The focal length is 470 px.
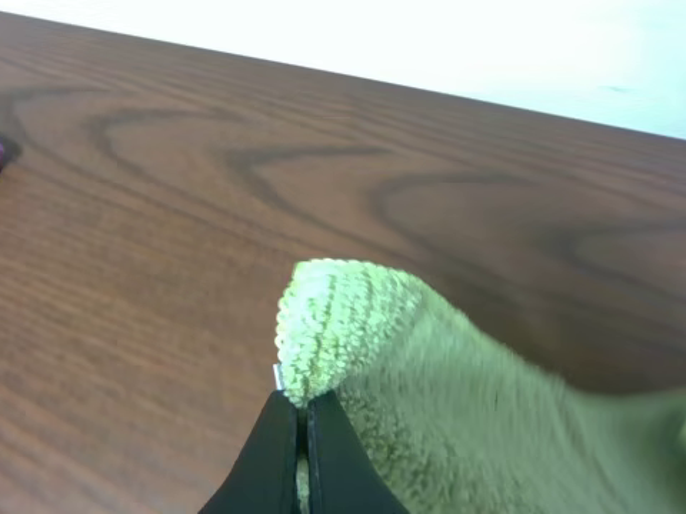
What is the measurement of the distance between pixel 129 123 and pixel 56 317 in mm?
146

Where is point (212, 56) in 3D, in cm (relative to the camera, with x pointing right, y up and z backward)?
(-10.1, 15.5, -34.7)

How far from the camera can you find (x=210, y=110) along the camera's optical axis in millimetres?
319

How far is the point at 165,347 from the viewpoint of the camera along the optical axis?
0.769 ft

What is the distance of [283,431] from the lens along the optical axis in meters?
0.076

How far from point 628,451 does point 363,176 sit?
19.3cm

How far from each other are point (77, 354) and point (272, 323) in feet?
0.339

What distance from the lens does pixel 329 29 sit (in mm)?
332

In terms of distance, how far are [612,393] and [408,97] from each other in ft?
0.714

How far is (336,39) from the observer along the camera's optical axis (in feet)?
1.099

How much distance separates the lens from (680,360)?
0.245 m

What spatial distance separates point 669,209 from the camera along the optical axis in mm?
290

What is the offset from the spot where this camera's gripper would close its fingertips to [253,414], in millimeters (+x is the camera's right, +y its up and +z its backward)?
(-33, -42, -126)

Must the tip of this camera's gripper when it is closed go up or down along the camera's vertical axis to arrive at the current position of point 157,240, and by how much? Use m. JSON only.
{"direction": "up", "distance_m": 0.044}

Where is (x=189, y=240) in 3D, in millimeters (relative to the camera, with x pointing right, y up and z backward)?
(-91, 10, -266)

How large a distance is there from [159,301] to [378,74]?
0.740 ft

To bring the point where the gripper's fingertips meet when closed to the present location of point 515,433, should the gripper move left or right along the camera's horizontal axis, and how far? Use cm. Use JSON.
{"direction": "right", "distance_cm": 8.4}

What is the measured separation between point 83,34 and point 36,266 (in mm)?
217

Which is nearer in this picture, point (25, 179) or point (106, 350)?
point (106, 350)

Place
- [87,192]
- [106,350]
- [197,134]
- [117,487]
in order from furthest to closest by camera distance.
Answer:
[197,134], [87,192], [106,350], [117,487]

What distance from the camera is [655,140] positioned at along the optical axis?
316 millimetres

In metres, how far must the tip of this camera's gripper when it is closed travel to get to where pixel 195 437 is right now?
0.143

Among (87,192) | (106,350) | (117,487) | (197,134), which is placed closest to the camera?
(117,487)

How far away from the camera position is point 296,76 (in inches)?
13.29

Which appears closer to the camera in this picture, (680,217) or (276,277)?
(276,277)

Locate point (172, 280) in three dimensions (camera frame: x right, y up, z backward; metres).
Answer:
(-0.096, -0.013, -0.253)

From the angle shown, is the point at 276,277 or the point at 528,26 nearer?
the point at 276,277
